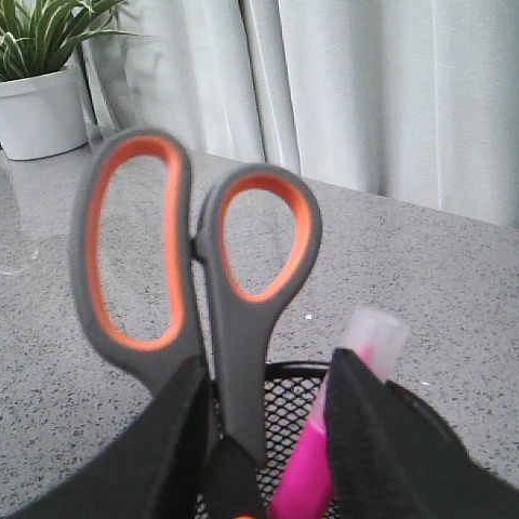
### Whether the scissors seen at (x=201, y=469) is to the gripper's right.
No.

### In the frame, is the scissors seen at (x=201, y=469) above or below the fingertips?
Below.

